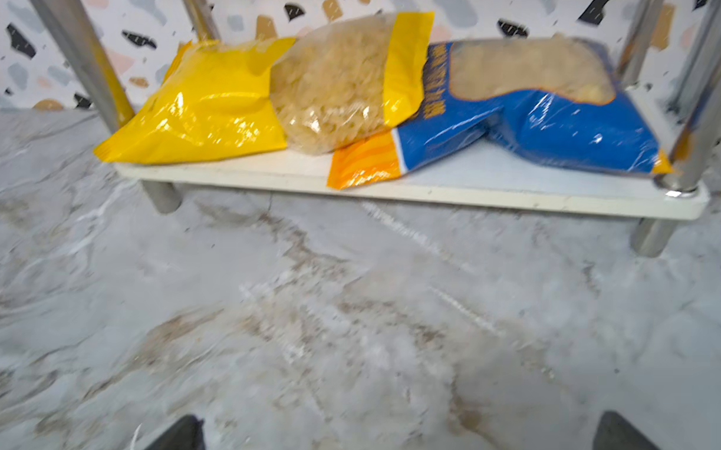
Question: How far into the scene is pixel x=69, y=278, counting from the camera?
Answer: 38.1 cm

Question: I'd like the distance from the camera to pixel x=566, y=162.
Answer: 28.4 cm

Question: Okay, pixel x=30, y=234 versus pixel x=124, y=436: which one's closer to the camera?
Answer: pixel x=124, y=436

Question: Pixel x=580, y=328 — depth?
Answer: 28.3 cm

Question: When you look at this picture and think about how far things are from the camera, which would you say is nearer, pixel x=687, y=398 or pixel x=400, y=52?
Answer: pixel x=687, y=398

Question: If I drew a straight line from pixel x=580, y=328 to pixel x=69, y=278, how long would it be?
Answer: 43.2 cm

